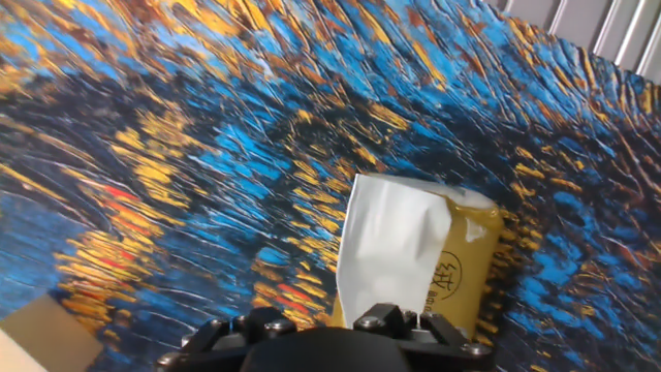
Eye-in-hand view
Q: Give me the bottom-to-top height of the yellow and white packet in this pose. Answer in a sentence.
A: I'd say 8.1cm.
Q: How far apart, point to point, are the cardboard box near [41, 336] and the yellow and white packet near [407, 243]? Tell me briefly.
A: Around 24.2cm.
